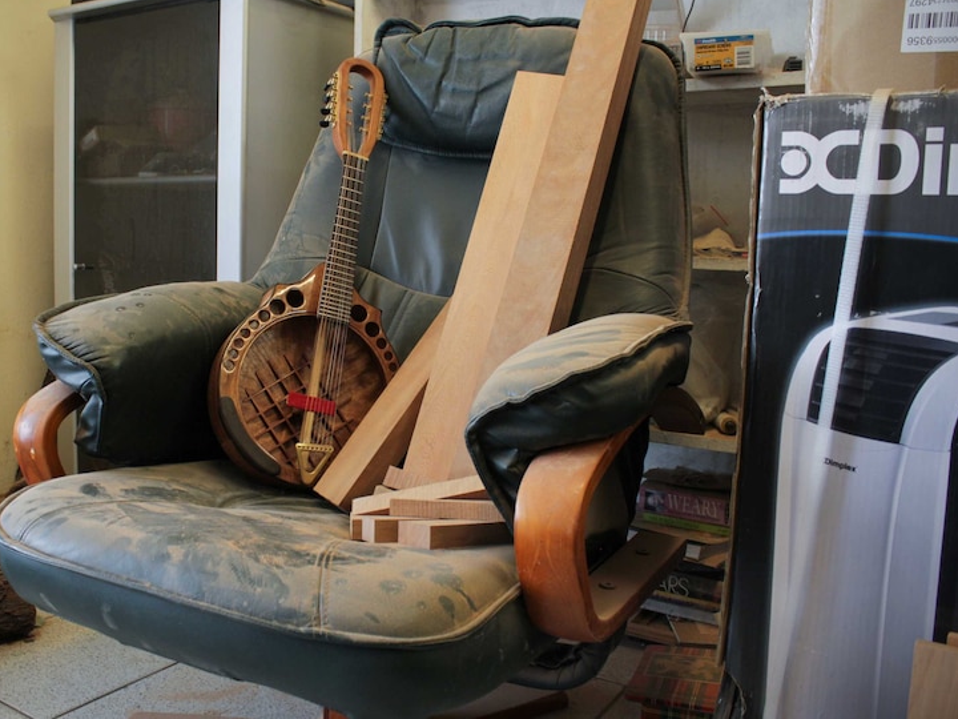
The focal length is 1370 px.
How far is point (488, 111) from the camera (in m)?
1.818
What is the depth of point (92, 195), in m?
2.612
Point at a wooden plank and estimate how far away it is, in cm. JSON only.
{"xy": [551, 205], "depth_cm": 163.6}
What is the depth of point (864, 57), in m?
1.439
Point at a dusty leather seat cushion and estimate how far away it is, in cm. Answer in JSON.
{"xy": [257, 554], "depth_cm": 129.5}
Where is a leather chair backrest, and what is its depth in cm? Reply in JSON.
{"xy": [457, 165], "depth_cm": 187.0}
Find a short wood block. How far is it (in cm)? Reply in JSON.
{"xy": [422, 491], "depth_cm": 147.8}
